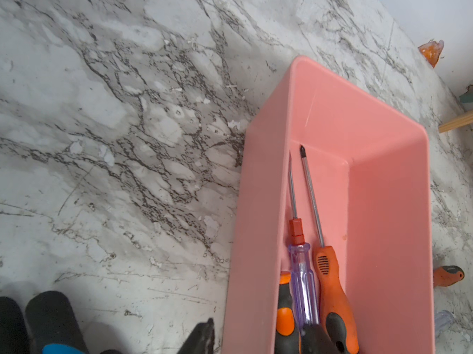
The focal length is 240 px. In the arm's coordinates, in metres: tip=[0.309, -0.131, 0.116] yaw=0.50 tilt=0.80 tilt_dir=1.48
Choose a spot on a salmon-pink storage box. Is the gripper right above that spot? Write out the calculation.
Salmon-pink storage box: pixel (367, 147)
Spot straight below the gripper: (190, 291)
Offset right in the picture ≈ 0.156 m
Offset up in the picture ≈ 0.122 m
Picture right, in the arm's axes = (cos(yaw), sin(yaw)) = (cos(0.50), sin(0.50)) = (0.878, 0.479)
Picture up, in the arm's axes = (-sin(yaw), cos(yaw)) = (-0.479, 0.878)
Move = offset right · picture right + offset up · picture up = 0.156 · (0.878, 0.479) + 0.122 · (-0.479, 0.878) = (0.079, 0.182) m
Target = tip + move = (0.309, -0.131) + (0.079, 0.182) = (0.388, 0.051) m
Distance to move = √(0.079² + 0.182²) = 0.198 m
Lined up (within 0.02 m)? 0.198 ≥ 0.02, so no
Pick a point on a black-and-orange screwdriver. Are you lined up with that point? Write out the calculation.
Black-and-orange screwdriver: pixel (337, 318)
Spot straight below the gripper: (190, 291)
Offset right in the picture ≈ 0.120 m
Offset up in the picture ≈ -0.027 m
Picture right, in the arm's axes = (cos(yaw), sin(yaw)) = (cos(0.50), sin(0.50)) = (0.878, 0.479)
Picture up, in the arm's axes = (-sin(yaw), cos(yaw)) = (-0.479, 0.878)
Move = offset right · picture right + offset up · picture up = 0.120 · (0.878, 0.479) + (-0.027) · (-0.479, 0.878) = (0.118, 0.034) m
Target = tip + move = (0.309, -0.131) + (0.118, 0.034) = (0.427, -0.097) m
Distance to move = √(0.118² + 0.034²) = 0.123 m
Lined up (within 0.02 m)? 0.123 ≥ 0.02, so no
